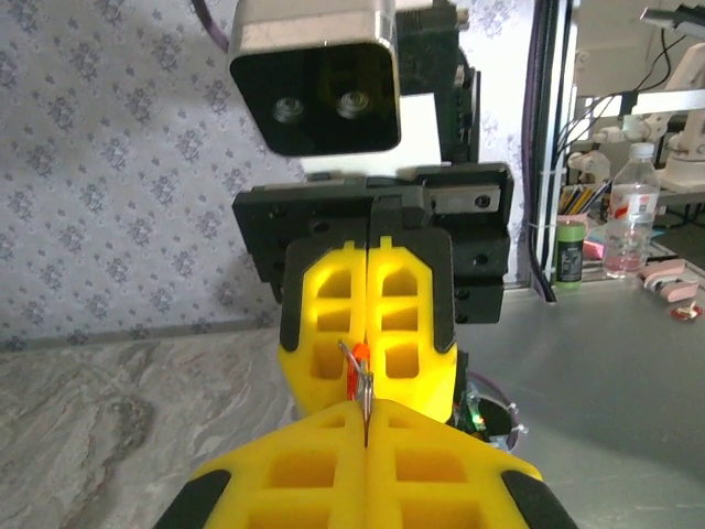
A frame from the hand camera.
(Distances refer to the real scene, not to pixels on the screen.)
Going straight from point (128, 99) to point (668, 474) covers 81 centimeters.
The range from the camera to point (358, 430) is 8 centimeters.
The depth of point (518, 435) is 47 centimeters.
The distance from the camera to point (625, 389) comes out to 52 centimeters.
The additional distance from the camera to point (128, 99), beyond point (668, 474), is 22 centimeters.
